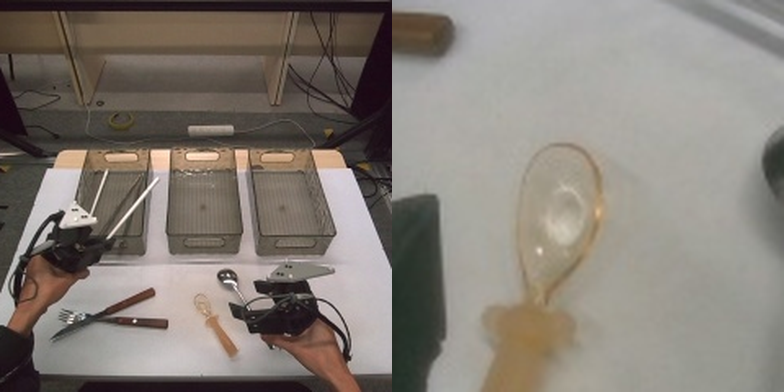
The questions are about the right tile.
Input: Depth of the amber plastic spoon at 550,231 from the viewer? Tell me briefly.
Output: That's 8 in.
Input: Determine whether pixel 613,262 or pixel 428,281 is closer to the camera. Tell me briefly.
Output: Closer: pixel 428,281
Input: does pixel 769,125 sit further than 20 in away from the lens
Write 1 for yes and 0 for no.
Output: 0
Input: For my depth test, please say which of pixel 406,84 and pixel 708,288 is the farther object. Tell me briefly.
Output: Pixel 406,84, I'd say.
Input: How much distance lies between pixel 769,125 and pixel 623,75, point to point? Tell me briefly.
Output: Approximately 2 in.
Input: Give the depth of pixel 651,266 relative to the camera. Tell me briefly.
Output: 8 in, roughly.
Input: Estimate how far from the lens pixel 623,75 is. Tell me briefly.
Output: About 10 in from the camera.
Input: The amber plastic spoon at 550,231 and pixel 613,262: distance? Tell me briefly.
Output: roughly 1 in
